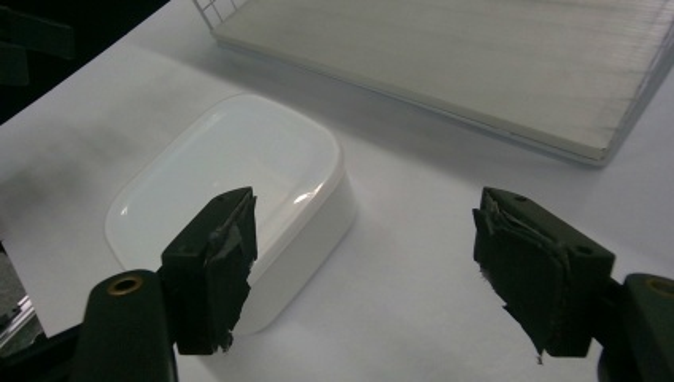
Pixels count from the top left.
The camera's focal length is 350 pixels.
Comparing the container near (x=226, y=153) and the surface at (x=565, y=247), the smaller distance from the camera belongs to the surface at (x=565, y=247).
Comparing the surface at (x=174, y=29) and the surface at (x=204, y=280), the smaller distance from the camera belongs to the surface at (x=204, y=280).
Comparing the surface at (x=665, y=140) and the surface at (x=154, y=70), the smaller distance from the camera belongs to the surface at (x=665, y=140).
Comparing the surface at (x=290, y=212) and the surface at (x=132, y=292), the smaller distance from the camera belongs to the surface at (x=132, y=292).
